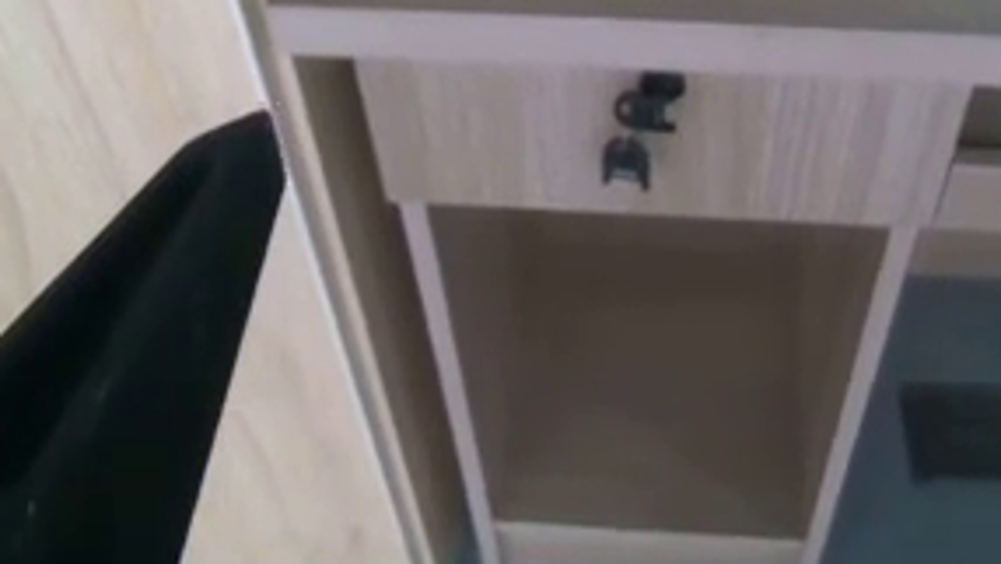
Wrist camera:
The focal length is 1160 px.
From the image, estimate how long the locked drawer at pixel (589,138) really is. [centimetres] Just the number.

27.2

